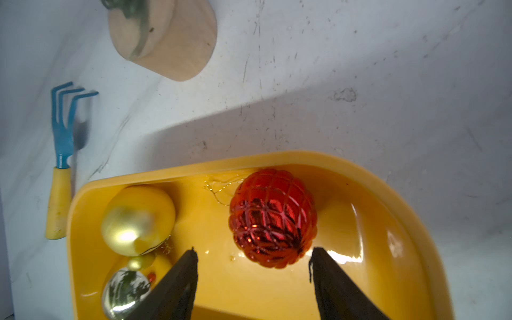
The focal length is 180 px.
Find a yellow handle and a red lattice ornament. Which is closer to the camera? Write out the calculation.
Yellow handle: pixel (59, 202), depth ≈ 25.7 cm
Red lattice ornament: pixel (272, 217), depth ≈ 9.6 cm
Compare the depths: 9.6 < 25.7
Closer: red lattice ornament
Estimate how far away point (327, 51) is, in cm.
12.9
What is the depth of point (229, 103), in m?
0.161
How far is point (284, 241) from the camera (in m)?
0.095
